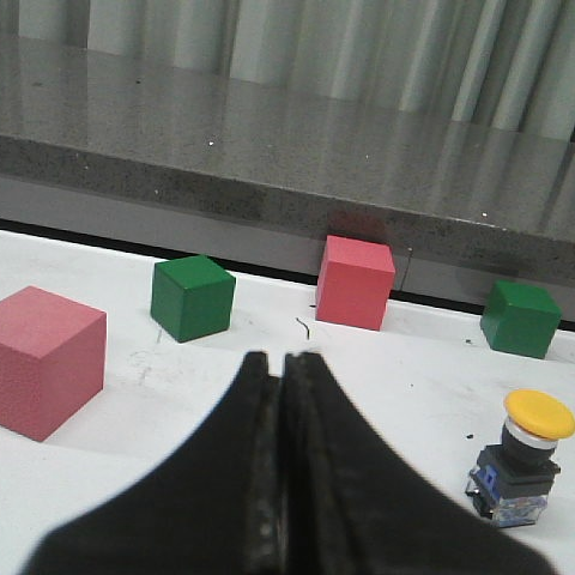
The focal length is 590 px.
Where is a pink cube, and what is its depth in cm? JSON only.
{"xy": [31, 350], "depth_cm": 32.6}
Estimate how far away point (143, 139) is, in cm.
62.0
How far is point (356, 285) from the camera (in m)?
0.509
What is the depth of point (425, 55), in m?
1.099
